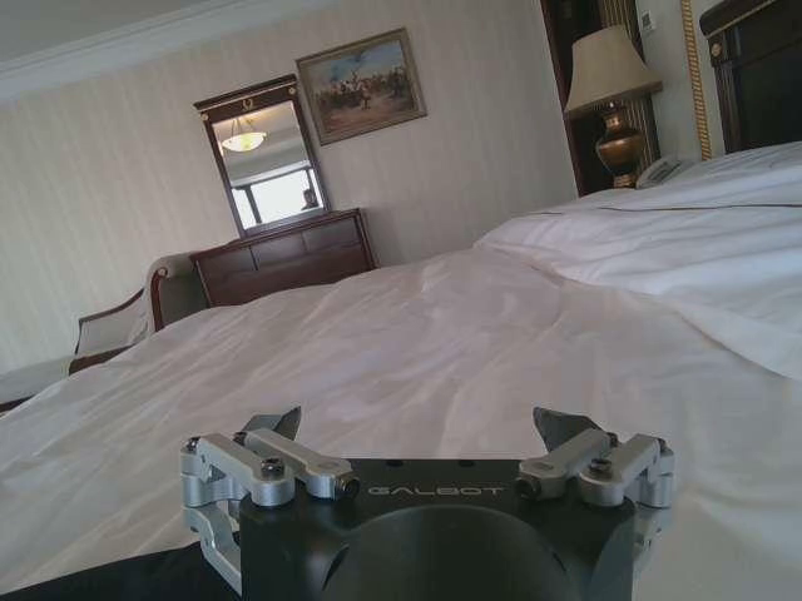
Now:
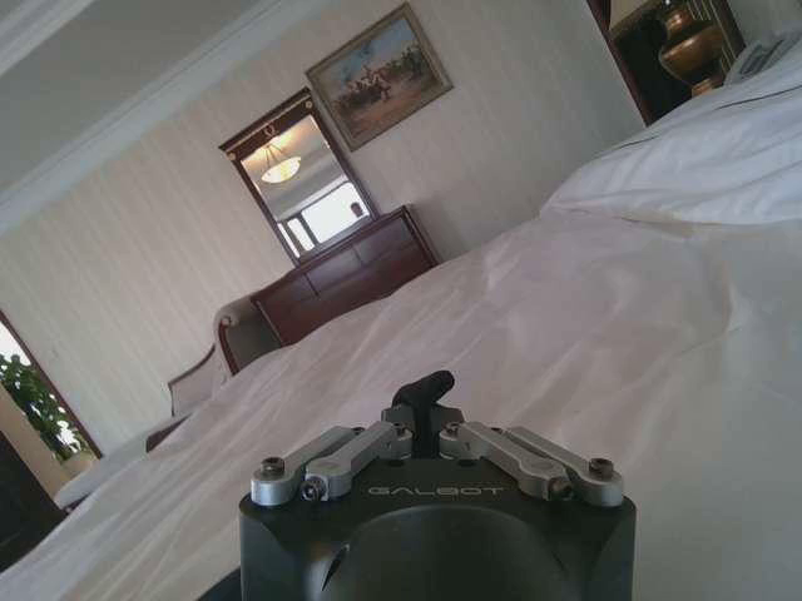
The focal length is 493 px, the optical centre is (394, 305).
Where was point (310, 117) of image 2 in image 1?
[290, 102]
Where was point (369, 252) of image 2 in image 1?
[315, 241]
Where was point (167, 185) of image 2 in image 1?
[130, 125]
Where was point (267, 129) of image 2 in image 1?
[246, 101]
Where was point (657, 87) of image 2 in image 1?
[594, 167]
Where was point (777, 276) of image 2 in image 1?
[584, 312]
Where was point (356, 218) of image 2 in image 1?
[309, 207]
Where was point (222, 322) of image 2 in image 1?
[158, 272]
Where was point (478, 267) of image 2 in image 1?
[415, 275]
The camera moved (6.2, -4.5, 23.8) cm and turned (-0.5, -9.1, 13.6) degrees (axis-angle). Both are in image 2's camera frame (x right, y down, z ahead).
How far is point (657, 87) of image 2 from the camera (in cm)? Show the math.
In image 1: (594, 167)
Lens distortion: small
Corrected for the turn = (594, 167) rotated by (0.5, 9.1, -13.6) degrees = (649, 95)
Parallax in x = 649 − 657 = -8 px, too small to triangulate
Depth ≈ 292.9 cm
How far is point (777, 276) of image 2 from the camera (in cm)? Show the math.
In image 1: (584, 312)
Lens distortion: small
Corrected for the turn = (584, 312) rotated by (0.5, 9.1, -13.6) degrees = (675, 250)
Parallax in x = 675 − 777 = -102 px
Pixels from centre = 675 − 394 = 281 px
Depth = (focal length × move right − pixels from centre × move ahead) / parallax = (493 × 6.2 − 281 × 23.8) / (-102) = (3056.6 − 6687.8) / (-102) = -3631.2 / (-102) = 35.6 cm
